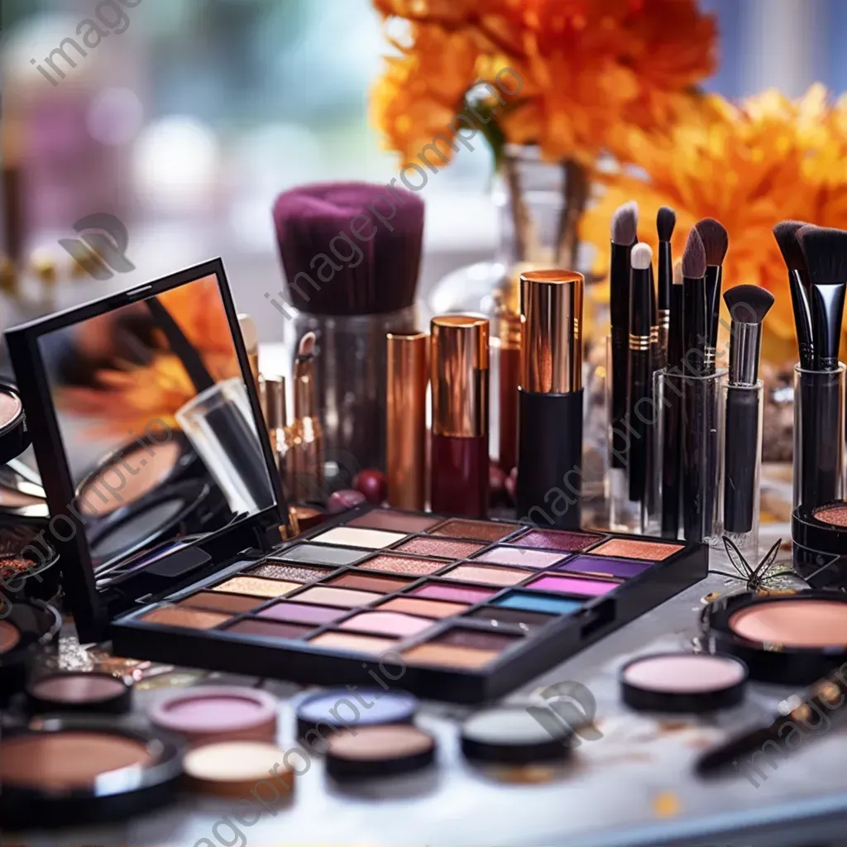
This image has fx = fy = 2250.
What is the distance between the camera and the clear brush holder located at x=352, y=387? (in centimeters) 80.2cm.
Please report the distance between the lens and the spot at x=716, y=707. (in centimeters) 61.5cm.
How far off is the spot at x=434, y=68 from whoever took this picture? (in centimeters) 85.0cm.
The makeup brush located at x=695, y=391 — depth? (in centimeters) 72.1cm.
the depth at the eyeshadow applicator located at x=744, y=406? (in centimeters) 70.6cm.
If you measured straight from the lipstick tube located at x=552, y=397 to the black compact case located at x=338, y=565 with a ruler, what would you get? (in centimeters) 9.3cm.
